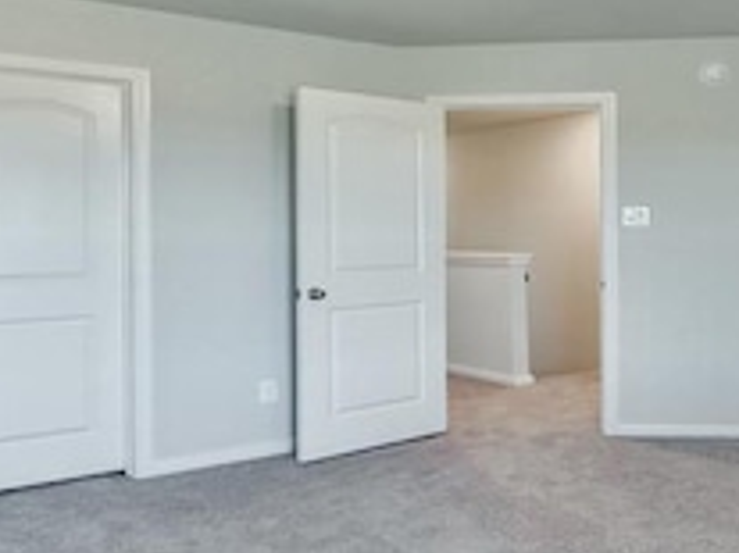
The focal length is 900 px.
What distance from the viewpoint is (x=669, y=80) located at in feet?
15.0

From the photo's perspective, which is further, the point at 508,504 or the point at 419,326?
the point at 419,326

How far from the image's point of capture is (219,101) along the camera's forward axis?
4471 mm

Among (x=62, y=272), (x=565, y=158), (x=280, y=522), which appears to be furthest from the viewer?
(x=565, y=158)

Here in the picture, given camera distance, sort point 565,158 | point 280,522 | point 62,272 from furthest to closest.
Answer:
point 565,158, point 62,272, point 280,522

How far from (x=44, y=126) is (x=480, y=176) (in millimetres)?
4349

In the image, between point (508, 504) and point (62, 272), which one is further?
point (62, 272)

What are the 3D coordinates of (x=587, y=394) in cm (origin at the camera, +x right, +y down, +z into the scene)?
(149, 78, 591)

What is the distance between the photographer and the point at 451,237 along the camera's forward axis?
26.9 feet

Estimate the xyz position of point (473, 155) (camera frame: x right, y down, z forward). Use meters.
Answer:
(0.97, -1.08, 7.90)

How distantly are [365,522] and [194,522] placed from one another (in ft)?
2.13

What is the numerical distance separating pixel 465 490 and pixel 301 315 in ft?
3.92

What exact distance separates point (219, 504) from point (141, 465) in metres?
0.63

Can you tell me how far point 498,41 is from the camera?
15.3ft

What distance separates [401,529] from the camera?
3415mm

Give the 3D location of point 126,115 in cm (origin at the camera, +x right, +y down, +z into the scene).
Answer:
(-105, -74, 434)

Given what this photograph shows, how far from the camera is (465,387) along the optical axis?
21.1ft

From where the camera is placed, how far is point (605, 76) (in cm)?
464

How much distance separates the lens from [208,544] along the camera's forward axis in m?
3.40

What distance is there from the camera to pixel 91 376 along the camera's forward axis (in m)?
4.37

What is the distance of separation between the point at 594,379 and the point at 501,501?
3029 mm

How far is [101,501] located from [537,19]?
2.84 meters
